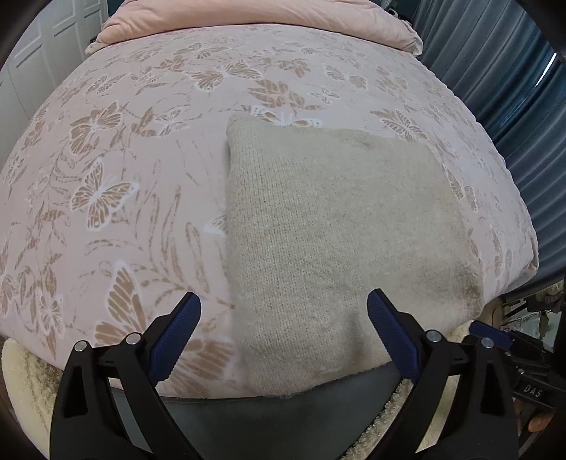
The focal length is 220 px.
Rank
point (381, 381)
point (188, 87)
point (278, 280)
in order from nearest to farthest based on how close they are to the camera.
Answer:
point (278, 280), point (381, 381), point (188, 87)

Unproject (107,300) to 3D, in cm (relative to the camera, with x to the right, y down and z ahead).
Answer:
(-17.3, 7.0, 15.5)

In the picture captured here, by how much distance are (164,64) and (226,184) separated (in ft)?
1.405

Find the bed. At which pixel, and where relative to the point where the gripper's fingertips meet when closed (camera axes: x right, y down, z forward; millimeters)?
(117, 197), offset (-196, -73, 72)

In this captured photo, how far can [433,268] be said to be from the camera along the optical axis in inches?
6.17

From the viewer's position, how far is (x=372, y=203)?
0.175m

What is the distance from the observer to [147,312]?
162 mm

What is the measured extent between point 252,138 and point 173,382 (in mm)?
249

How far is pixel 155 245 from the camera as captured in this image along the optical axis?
0.190 m

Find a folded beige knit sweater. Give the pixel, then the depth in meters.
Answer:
(339, 226), 0.157 meters

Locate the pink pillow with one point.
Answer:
(247, 17)

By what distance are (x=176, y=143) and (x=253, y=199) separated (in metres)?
0.173

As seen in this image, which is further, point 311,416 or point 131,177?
point 131,177

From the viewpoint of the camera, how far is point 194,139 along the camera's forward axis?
0.256 m

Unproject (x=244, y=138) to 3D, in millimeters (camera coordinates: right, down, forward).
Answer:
(-37, -89, 198)

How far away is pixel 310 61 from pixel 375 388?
26.56 inches

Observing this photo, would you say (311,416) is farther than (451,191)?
No

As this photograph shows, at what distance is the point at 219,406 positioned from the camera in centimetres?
16.4

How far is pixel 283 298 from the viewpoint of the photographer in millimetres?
130

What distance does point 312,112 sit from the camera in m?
0.322
